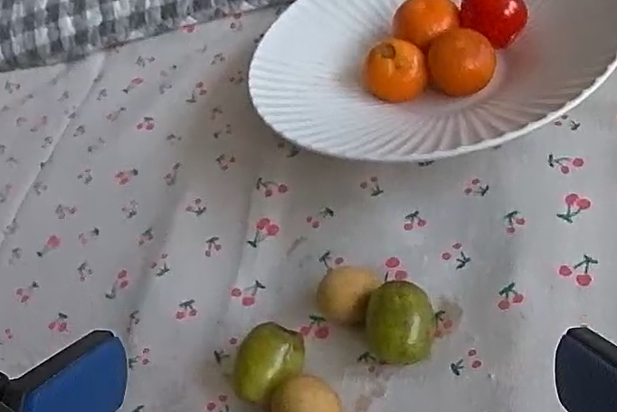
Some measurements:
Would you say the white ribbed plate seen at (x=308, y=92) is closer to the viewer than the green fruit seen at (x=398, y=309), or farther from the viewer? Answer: Farther
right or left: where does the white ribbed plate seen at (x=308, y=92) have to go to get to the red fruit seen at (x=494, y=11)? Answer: Right
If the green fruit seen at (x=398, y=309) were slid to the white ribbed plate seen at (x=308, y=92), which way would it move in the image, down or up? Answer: Up
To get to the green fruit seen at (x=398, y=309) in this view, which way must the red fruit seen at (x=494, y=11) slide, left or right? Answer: Left
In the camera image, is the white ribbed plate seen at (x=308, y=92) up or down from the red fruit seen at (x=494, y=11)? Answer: Down
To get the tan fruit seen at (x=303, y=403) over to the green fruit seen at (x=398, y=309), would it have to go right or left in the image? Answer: Right
